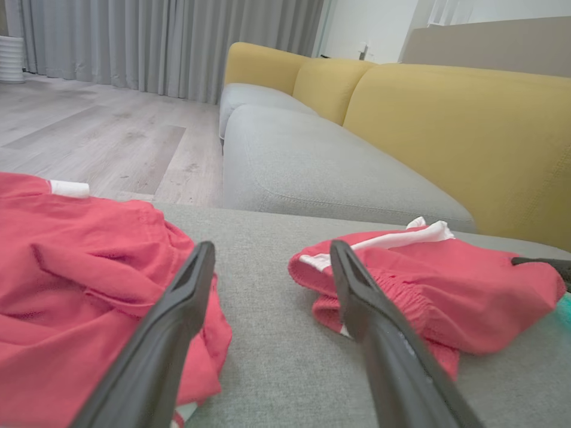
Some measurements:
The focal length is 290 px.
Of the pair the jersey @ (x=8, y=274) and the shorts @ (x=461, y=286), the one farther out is the shorts.
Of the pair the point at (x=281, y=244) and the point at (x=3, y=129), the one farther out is the point at (x=3, y=129).
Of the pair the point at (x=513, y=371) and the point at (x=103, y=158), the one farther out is the point at (x=103, y=158).
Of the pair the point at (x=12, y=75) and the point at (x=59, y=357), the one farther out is the point at (x=12, y=75).
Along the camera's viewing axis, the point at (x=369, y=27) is 209 cm out.
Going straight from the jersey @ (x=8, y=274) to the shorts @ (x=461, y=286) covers 26 cm.
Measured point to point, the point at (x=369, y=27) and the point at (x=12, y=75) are 278 cm apart.
